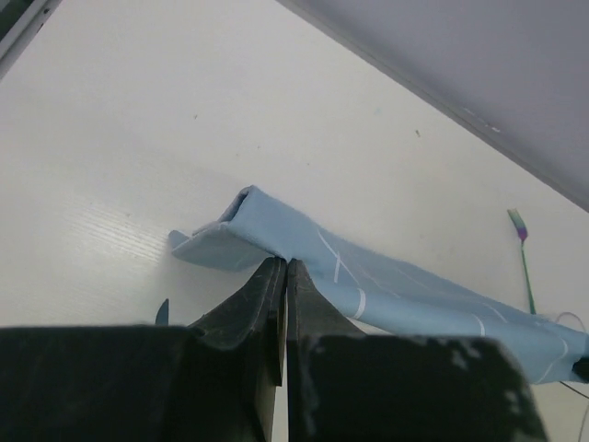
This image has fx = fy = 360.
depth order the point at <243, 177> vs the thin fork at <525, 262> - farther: the thin fork at <525, 262>
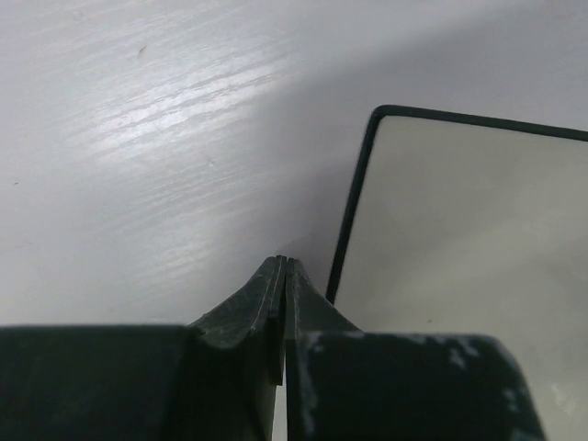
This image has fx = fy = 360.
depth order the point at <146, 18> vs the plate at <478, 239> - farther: the plate at <478, 239>
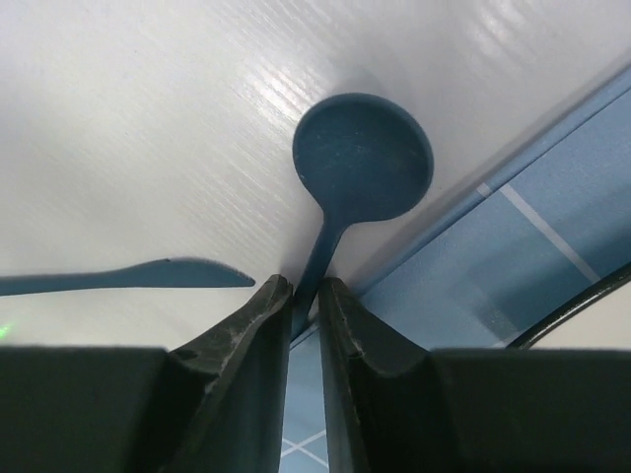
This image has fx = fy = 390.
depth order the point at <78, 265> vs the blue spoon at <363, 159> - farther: the point at <78, 265>
